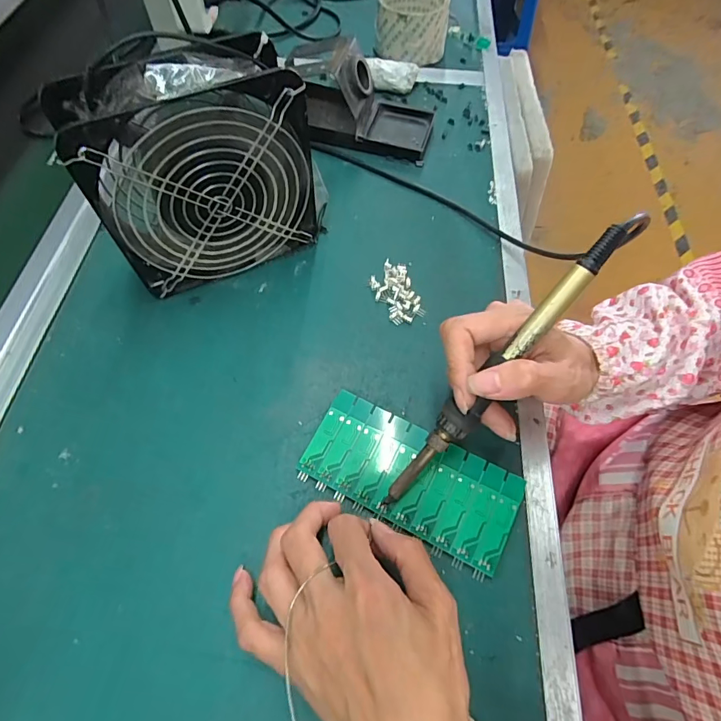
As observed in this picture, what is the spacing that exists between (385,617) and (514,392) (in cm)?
12.7

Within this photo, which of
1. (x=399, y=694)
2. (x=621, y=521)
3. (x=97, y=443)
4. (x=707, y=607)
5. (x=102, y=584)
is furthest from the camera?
(x=621, y=521)

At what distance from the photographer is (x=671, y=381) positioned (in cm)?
29.6

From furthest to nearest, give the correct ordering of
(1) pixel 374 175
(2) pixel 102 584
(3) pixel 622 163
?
1. (3) pixel 622 163
2. (1) pixel 374 175
3. (2) pixel 102 584

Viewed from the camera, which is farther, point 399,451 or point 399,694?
point 399,451

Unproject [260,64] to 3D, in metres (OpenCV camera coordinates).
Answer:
(-0.067, -0.200, 0.293)

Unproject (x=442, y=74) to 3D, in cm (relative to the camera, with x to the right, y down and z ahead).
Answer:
(9.9, -34.9, 52.7)

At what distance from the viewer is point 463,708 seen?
7.82 inches

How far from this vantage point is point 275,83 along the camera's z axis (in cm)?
26.5

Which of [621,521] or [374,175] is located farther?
[374,175]

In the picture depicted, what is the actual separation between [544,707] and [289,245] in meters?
0.365

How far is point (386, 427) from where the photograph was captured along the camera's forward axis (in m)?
0.300

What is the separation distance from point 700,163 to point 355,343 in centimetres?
203.3

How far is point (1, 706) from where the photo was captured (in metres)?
0.234

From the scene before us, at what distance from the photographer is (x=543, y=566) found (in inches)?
10.47

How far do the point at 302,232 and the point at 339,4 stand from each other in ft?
1.482

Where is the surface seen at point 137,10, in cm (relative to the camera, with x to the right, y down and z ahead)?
(-24.8, -39.0, 48.2)

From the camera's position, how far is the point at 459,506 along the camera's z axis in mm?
277

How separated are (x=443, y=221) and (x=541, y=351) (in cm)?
20.4

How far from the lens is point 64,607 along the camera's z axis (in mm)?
255

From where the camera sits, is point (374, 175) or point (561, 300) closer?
point (561, 300)

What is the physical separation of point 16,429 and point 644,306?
1.497ft

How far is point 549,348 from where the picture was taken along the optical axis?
0.827 ft
